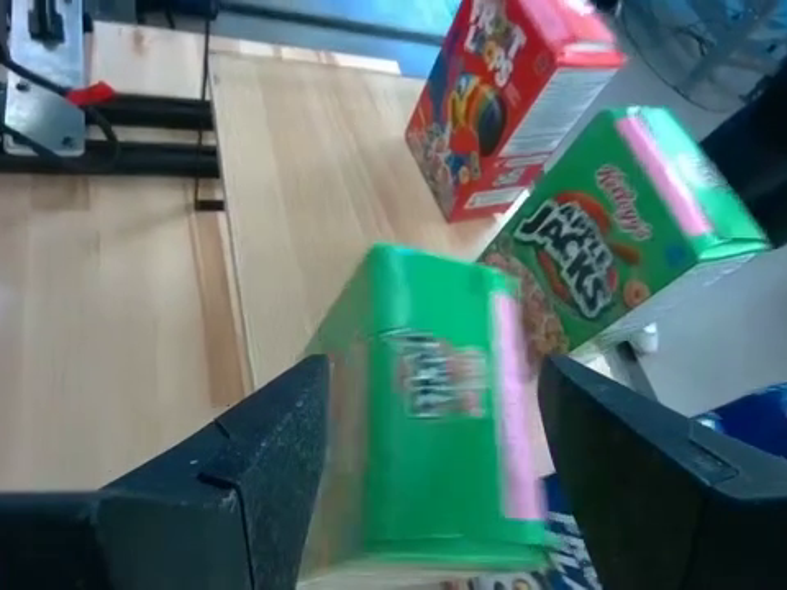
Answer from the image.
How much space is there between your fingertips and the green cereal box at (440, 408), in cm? 0.6 centimeters.
